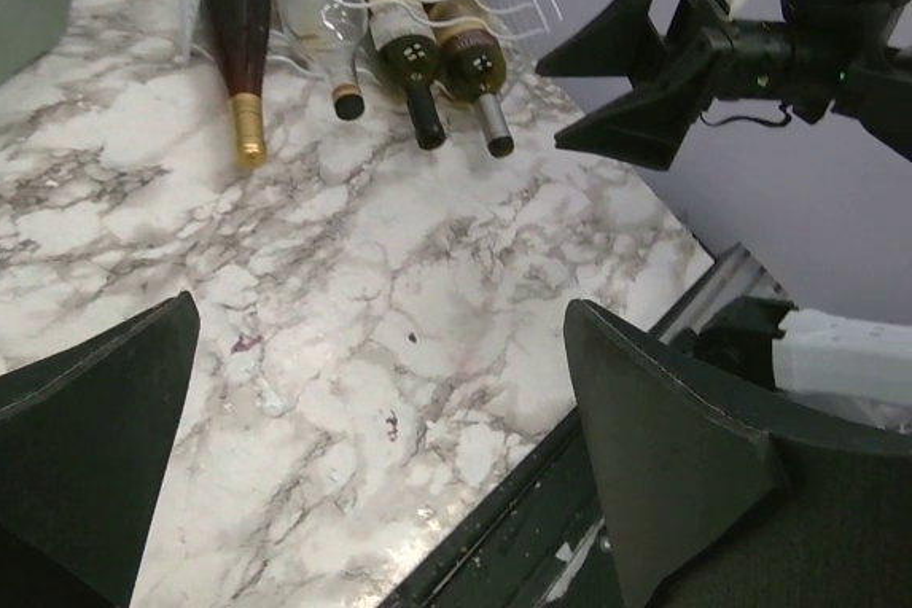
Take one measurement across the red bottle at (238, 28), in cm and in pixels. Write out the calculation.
Actual span ≈ 5.7 cm
Endpoints: (212, 32), (270, 24)
Apparent span = √((270 - 212)² + (32 - 24)²) = 59 px
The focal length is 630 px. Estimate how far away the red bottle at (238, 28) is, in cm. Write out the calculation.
Distance from the camera = focal length · actual span / apparent span = 630 · 5.7 / 59 = 60.9 cm
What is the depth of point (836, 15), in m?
0.407
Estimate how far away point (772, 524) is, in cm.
6.7
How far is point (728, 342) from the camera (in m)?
0.542
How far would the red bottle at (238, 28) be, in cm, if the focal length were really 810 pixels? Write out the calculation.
Distance from the camera = focal length · actual span / apparent span = 810 · 5.7 / 59 = 78.3 cm
